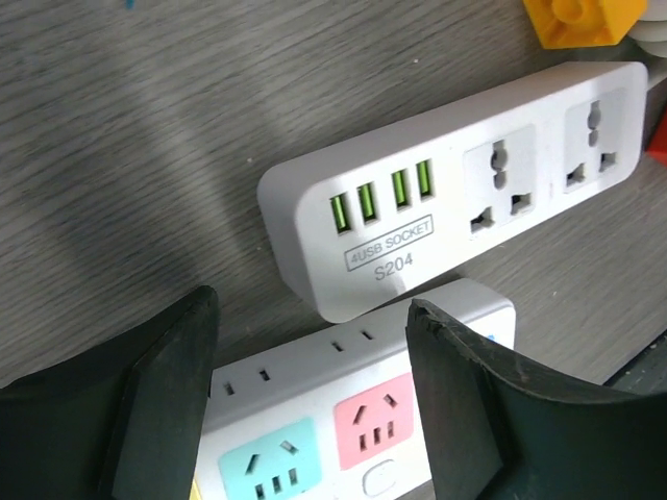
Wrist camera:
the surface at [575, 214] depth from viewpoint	23.7 cm.
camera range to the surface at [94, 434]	6.5 cm.
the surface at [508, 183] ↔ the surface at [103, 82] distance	13.4 cm.
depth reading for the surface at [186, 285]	15.0 cm.
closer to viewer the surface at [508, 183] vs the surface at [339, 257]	The surface at [339, 257].
